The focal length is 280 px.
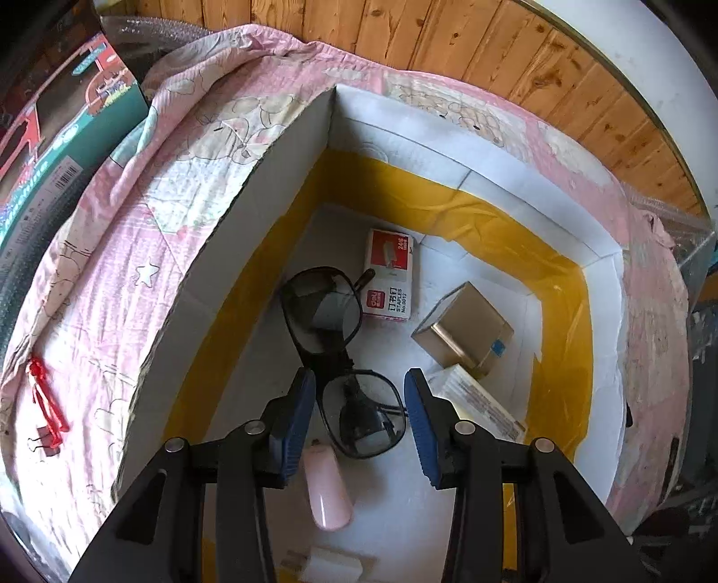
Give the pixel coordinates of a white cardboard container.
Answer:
(278, 179)

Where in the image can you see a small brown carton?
(464, 333)

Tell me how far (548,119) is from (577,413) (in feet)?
1.705

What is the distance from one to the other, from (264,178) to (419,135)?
9.0cm

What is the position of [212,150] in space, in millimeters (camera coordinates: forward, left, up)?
(230, 156, 163)

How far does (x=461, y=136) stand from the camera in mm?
122

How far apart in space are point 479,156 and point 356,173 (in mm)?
85

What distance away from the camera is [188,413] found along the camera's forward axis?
0.102 m

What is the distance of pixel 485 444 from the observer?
0.067m

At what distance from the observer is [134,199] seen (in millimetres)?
199

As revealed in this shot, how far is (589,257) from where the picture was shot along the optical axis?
15.2 centimetres

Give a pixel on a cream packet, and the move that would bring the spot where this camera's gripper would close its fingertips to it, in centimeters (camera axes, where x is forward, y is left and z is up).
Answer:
[480,403], offset (1.9, -7.5, -2.6)

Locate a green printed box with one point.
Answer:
(67, 148)

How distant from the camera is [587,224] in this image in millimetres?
130

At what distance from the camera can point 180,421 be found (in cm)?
9.4

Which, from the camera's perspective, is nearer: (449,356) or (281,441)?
(281,441)

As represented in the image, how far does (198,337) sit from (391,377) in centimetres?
14.2

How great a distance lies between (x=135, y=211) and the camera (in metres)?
0.197

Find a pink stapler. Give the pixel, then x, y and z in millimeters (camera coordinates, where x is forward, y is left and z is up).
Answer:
(328, 489), at (138, 18, -111)

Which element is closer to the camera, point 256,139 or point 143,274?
point 143,274

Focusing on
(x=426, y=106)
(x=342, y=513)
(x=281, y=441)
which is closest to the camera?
(x=281, y=441)

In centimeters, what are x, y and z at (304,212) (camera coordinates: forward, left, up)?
(18.5, 3.8, 6.4)

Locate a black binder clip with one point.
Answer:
(41, 444)
